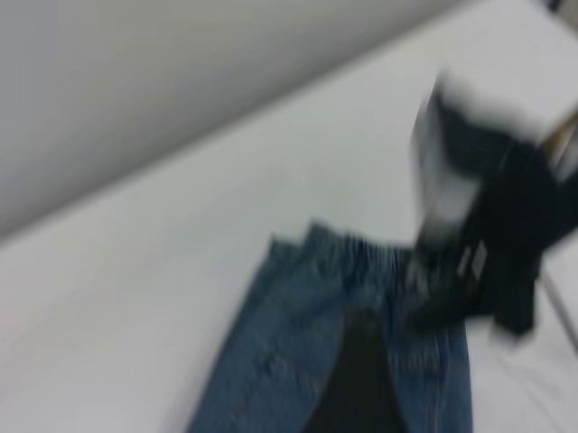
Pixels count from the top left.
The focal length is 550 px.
Prompt: distance camera the point at (380,214)
Answer in cm. No need to be exact. Reply in plain English.
Response: 67 cm.

Prompt: distance camera the waistband at (343,248)
Answer in cm. No need to be exact. Reply in plain English.
Response: 60 cm.

Prompt: distance camera the point at (230,375)
Answer in cm. No need to be exact. Reply in plain English.
Response: 54 cm.

Prompt: distance camera the denim at (271,361)
Answer in cm. No need to be exact. Reply in plain English.
Response: 54 cm.

